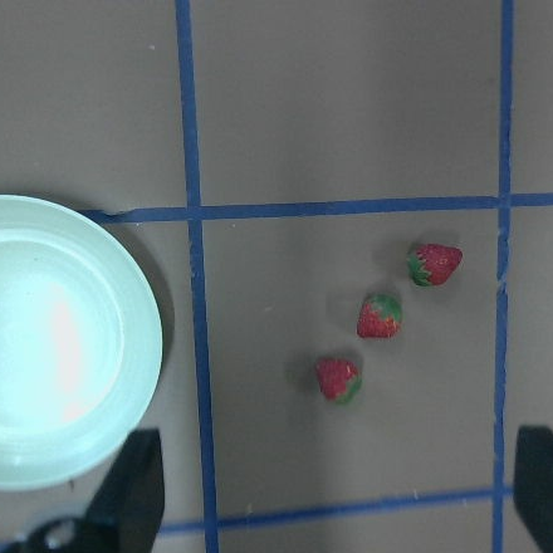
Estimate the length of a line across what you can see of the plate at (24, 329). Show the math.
True size: about 19.9 cm
Edge pixels: (22, 196), (22, 488)
Size in the image = 488 - 196 = 292 px
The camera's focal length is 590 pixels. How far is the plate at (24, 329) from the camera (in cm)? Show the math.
Depth = focal length * true size / size in the image = 590 * 19.9 / 292 = 40.2 cm
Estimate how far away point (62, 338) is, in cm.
41.6
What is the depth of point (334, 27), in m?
0.420
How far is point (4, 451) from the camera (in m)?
0.415
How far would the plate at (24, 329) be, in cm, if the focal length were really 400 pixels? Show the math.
Depth = focal length * true size / size in the image = 400 * 19.9 / 292 = 27.3 cm
